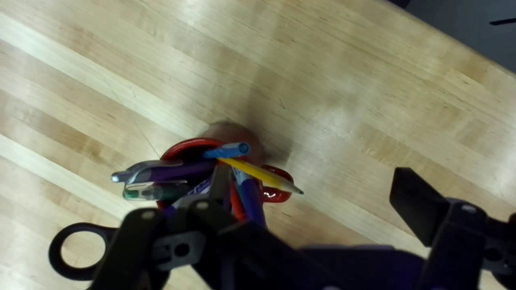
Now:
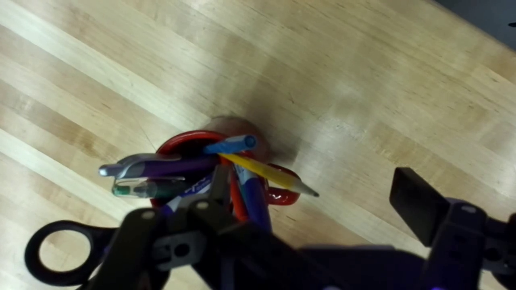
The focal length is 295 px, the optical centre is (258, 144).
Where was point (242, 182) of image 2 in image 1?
[238, 183]
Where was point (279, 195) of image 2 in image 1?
[274, 194]
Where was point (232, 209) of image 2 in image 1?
[231, 208]
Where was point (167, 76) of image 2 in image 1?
[167, 87]
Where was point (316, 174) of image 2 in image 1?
[307, 172]
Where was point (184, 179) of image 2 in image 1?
[186, 181]
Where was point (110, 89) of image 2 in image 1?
[114, 101]
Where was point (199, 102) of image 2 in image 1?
[197, 110]
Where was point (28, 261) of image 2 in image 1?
[51, 259]
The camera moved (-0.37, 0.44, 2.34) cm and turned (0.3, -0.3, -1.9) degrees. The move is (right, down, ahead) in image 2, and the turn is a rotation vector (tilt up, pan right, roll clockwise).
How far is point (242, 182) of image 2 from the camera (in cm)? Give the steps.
Match in image 1: (238, 183)
Lens distortion: small
Without the rotation = (238, 183) rotated by (-0.3, 0.3, 1.9) degrees = (238, 184)
Disparity in x = 238 − 242 = -4 px, too small to triangulate
Depth ≈ 20.3 cm
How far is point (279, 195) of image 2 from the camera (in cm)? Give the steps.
Match in image 1: (274, 194)
Lens distortion: small
Without the rotation = (274, 194) rotated by (-0.3, 0.3, 1.9) degrees = (274, 196)
Disparity in x = 274 − 279 = -5 px, too small to triangulate
Depth ≈ 22.5 cm
